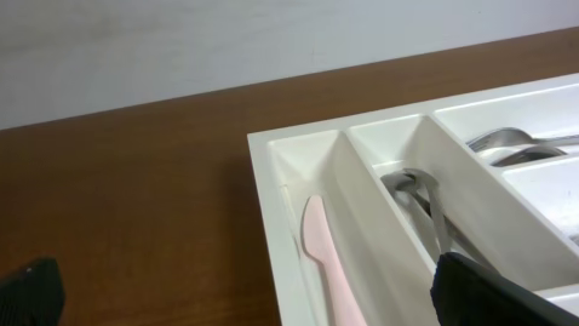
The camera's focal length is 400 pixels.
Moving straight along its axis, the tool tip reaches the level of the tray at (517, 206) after fourteen centimetres.
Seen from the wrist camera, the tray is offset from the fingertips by eighteen centimetres to the right.
